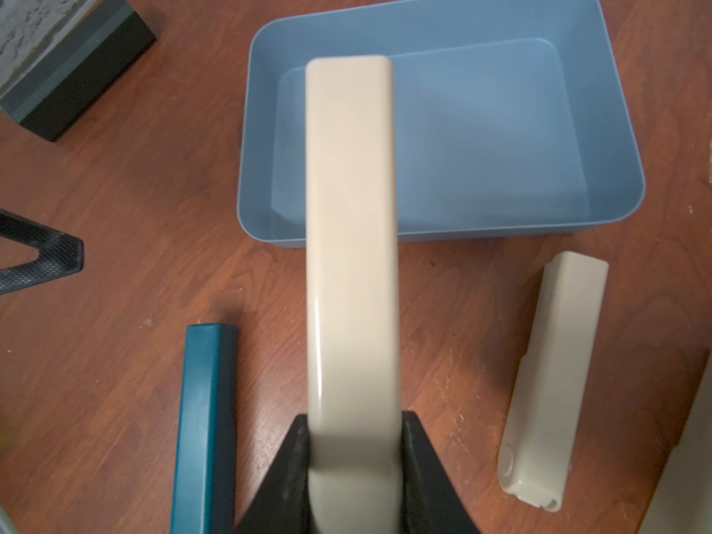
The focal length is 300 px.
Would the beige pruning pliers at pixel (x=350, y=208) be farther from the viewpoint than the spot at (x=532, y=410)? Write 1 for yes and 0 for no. 0
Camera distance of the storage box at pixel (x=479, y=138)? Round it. roughly 25 cm
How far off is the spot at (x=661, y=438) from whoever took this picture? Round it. roughly 19 cm
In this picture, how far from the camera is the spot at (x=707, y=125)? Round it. roughly 23 cm
